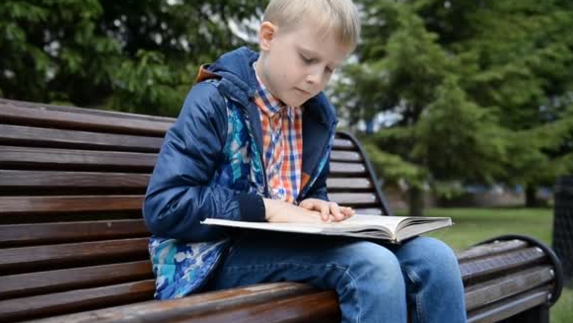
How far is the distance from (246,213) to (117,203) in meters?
0.48

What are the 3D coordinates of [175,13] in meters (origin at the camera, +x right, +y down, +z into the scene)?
(-1.17, -1.56, 6.02)

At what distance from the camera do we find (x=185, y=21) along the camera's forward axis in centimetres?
608

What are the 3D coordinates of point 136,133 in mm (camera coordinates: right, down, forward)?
(-487, -90, 1852)

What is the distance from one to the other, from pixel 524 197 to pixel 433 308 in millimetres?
21133

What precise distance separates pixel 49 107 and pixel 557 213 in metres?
3.85

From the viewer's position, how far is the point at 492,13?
12.2 m

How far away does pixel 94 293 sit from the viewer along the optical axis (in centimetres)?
148

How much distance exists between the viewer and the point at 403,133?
1023 centimetres

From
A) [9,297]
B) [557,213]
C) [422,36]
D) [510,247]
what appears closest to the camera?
[9,297]

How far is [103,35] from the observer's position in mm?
5914

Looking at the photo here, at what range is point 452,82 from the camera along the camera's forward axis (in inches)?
359

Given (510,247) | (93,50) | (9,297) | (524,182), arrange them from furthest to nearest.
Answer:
(524,182) > (93,50) > (510,247) > (9,297)

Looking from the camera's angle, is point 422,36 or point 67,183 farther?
point 422,36

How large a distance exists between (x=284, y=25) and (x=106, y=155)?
25.8 inches

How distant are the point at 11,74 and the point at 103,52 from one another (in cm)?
89

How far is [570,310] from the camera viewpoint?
2.94 meters

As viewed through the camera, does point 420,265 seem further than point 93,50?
No

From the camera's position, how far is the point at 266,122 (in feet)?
5.46

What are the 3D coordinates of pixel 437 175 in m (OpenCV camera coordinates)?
(2.85, 0.26, 10.79)

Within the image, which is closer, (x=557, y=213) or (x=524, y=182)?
(x=557, y=213)

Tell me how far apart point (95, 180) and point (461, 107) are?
27.5 feet

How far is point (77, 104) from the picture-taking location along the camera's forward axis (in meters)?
6.13
